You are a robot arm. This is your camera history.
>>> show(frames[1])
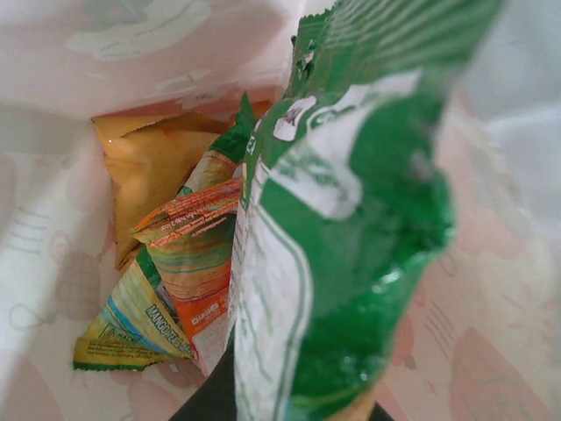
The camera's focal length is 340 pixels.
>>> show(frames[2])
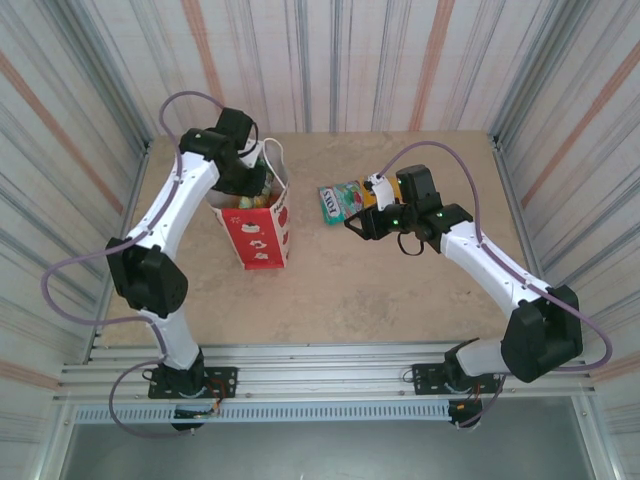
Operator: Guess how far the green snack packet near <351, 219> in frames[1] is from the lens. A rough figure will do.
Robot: 6 cm.
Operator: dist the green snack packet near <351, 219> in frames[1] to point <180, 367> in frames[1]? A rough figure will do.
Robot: 22 cm.
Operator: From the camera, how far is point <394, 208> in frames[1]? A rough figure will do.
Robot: 6 cm.
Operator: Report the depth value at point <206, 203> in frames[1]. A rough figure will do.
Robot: 17 cm.
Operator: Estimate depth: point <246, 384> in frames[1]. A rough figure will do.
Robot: 6 cm.
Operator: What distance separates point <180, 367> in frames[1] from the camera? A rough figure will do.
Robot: 23 cm.
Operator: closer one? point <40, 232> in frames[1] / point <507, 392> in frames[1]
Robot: Point <507, 392> in frames[1].
